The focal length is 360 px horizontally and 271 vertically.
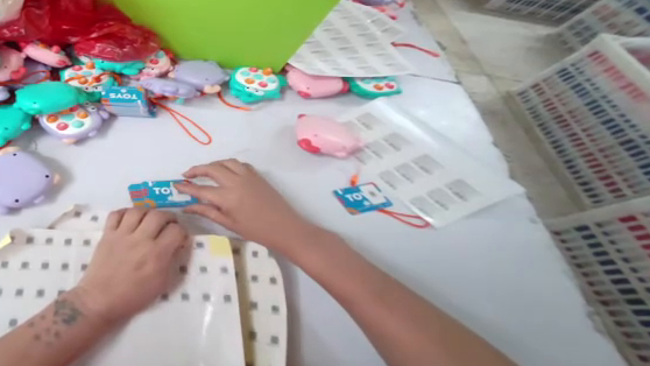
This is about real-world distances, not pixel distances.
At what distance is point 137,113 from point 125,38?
0.499ft

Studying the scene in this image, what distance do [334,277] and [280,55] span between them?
39.6 centimetres

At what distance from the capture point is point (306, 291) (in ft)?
1.533

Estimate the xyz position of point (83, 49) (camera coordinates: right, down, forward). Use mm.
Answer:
(-294, -229, 405)

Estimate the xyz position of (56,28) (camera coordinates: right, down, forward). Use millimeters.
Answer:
(-325, -264, 371)

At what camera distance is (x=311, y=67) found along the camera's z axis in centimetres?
62.0

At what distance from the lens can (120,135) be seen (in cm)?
44.0

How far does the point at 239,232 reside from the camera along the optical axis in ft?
1.330

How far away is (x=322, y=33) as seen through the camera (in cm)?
68.9

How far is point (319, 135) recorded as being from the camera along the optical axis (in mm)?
551

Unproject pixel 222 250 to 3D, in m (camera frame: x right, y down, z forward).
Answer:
(-0.095, 0.094, 0.411)

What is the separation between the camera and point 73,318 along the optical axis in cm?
30.0

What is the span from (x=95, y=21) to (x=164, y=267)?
43.0 cm

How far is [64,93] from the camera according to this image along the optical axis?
36.7 centimetres

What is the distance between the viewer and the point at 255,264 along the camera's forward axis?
44.6 centimetres
